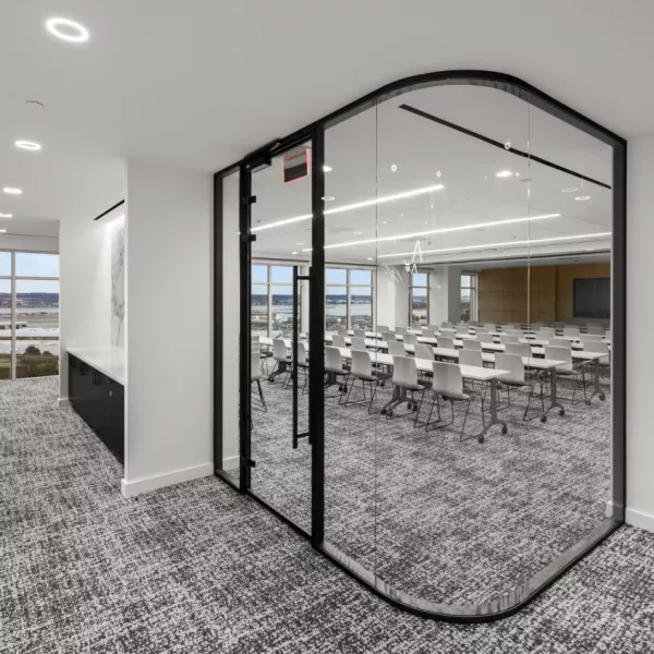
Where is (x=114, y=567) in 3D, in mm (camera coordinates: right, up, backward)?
(-1202, -1362, -2672)

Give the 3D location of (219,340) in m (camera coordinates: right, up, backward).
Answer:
(-0.92, -0.12, -4.05)

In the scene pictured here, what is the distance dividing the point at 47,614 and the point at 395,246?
8.31ft

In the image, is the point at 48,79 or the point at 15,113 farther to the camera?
the point at 15,113

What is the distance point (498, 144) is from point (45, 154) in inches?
130

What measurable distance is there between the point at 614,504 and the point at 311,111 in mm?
3216

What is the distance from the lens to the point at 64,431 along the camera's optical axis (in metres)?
5.50

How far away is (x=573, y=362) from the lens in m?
2.95

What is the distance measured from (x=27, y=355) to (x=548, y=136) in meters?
10.0

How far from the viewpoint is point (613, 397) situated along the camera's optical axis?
318 cm

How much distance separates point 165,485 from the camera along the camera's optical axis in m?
3.82

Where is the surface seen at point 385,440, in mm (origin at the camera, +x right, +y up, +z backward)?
(380, -743, -3074)

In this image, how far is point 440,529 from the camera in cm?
293

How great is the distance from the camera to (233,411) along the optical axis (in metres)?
4.04

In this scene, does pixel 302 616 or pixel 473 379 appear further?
pixel 473 379

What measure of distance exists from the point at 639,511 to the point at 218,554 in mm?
2738

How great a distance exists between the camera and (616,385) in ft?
10.4

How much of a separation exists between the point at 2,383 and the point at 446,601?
29.9ft

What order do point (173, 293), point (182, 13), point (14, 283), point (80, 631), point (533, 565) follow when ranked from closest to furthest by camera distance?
point (182, 13) → point (80, 631) → point (533, 565) → point (173, 293) → point (14, 283)

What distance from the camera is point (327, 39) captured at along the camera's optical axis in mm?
1947

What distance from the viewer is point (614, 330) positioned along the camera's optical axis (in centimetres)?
315

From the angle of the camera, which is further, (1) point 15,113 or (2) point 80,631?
(1) point 15,113

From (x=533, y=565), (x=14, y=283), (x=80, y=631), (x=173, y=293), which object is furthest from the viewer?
(x=14, y=283)
